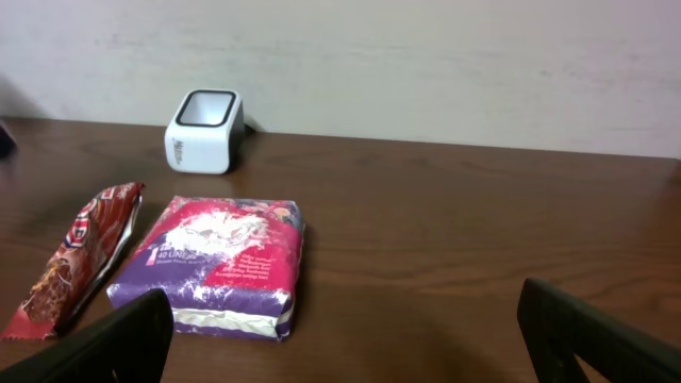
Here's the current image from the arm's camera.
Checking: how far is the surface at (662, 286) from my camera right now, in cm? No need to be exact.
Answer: 33 cm.
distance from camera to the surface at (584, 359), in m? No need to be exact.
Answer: 0.07 m.
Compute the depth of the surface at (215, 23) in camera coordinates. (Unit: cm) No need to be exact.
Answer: 51 cm.
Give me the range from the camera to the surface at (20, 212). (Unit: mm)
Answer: 387 mm.
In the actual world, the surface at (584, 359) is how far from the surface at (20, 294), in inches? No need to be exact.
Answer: 16 in.
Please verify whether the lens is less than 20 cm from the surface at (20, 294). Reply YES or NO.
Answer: NO.
